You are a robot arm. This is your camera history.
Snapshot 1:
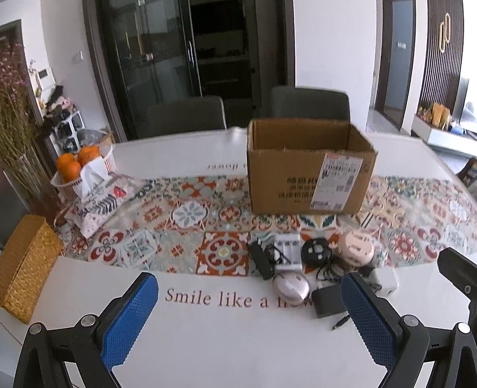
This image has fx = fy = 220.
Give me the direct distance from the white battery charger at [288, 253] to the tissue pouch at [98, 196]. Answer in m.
0.461
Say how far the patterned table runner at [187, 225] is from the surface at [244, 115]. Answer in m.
2.678
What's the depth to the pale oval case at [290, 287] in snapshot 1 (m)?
0.299
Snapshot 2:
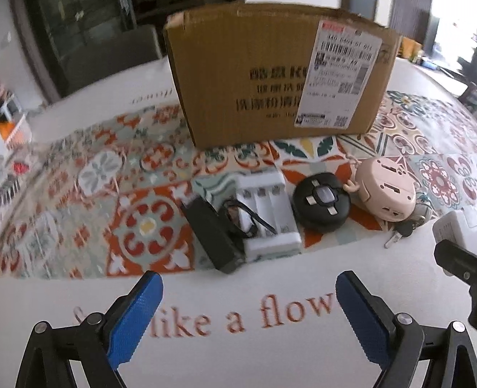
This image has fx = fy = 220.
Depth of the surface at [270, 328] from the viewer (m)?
0.144
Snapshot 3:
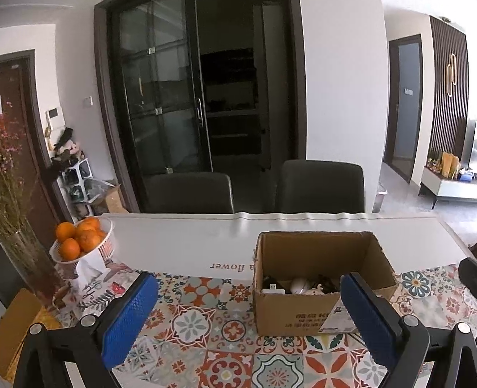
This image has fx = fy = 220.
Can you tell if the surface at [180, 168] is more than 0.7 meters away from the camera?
Yes
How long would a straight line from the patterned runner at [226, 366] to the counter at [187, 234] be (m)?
0.454
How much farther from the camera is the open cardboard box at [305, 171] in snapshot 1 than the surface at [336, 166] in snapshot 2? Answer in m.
0.141
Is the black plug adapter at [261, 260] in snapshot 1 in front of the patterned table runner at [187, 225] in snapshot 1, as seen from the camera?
Yes
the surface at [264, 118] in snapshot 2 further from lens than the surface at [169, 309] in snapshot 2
Yes
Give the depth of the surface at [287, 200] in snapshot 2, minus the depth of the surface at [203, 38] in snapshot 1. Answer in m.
-2.435
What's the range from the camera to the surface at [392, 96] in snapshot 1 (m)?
2.838
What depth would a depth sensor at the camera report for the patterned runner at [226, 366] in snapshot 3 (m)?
0.313
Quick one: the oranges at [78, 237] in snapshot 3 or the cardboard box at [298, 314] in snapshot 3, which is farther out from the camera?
oranges
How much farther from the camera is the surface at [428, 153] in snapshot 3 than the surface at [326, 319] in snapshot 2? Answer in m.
1.786
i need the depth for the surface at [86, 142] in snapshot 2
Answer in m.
0.317
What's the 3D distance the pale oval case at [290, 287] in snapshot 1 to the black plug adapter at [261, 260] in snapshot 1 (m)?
0.067
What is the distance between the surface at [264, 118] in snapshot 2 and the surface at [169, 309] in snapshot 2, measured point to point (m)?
0.207
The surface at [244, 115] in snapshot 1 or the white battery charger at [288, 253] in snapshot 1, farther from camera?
surface at [244, 115] in snapshot 1
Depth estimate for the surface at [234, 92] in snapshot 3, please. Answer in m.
3.145
